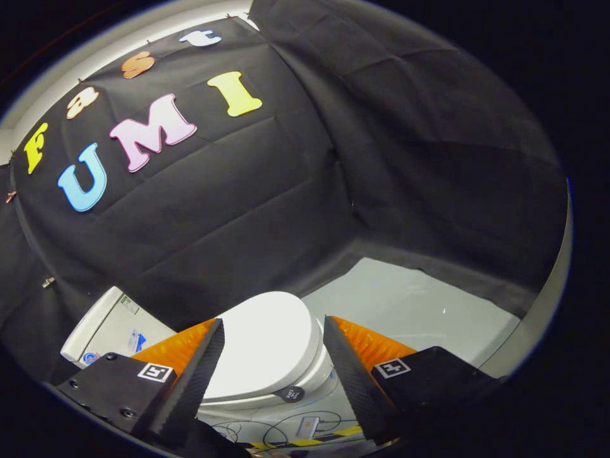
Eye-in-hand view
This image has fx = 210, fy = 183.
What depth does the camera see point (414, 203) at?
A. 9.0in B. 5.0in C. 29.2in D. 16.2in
C. 29.2in
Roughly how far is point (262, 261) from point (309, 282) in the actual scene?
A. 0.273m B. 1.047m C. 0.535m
A. 0.273m
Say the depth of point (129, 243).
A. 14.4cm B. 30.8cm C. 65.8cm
C. 65.8cm
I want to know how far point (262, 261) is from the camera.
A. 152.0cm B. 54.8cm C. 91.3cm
C. 91.3cm
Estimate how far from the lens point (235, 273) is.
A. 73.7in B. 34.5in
B. 34.5in
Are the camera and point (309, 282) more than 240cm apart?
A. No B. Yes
A. No
